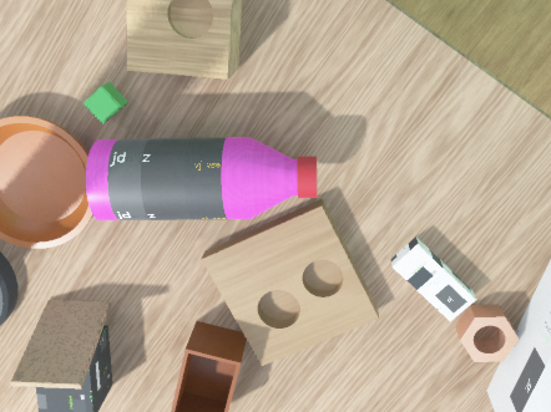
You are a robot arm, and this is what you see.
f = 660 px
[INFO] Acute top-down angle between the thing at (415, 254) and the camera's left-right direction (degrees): 43
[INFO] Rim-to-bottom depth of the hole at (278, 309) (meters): 0.013
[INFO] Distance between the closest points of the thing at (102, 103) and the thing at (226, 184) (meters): 0.011
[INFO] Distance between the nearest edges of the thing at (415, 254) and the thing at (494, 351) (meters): 0.008
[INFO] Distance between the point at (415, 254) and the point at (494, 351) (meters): 0.101
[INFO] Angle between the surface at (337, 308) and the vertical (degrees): 90
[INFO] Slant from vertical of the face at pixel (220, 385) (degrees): 90
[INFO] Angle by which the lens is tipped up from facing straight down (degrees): 20
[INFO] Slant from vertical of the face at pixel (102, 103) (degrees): 90
